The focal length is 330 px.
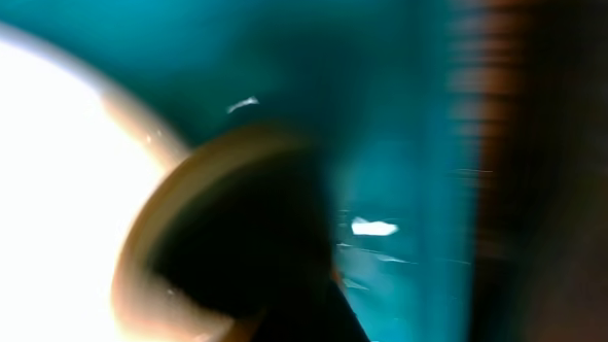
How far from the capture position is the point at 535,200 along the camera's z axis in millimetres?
107

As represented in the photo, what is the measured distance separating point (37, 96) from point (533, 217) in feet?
0.472

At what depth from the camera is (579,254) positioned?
11.5cm

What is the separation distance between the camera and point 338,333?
62 mm

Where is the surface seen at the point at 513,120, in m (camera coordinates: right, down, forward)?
(0.063, -0.015, 0.098)

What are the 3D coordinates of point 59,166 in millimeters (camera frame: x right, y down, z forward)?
(-58, -1, 80)

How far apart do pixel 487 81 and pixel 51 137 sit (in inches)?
4.42

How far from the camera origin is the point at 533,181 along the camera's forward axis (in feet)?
0.345

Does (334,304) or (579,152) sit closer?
(334,304)

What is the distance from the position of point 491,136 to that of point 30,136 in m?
0.121

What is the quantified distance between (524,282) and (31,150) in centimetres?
15.6

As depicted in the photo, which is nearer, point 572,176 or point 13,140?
point 13,140

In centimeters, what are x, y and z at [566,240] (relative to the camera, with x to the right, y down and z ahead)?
(9.1, 2.4, 11.2)

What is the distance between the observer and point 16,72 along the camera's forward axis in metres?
0.073

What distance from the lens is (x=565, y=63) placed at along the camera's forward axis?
93 millimetres

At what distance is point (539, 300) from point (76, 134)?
0.158 m

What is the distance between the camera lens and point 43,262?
88 millimetres

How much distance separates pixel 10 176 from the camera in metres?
0.080

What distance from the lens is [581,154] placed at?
102mm

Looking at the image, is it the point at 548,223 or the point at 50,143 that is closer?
the point at 50,143

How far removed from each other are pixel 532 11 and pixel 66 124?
121mm
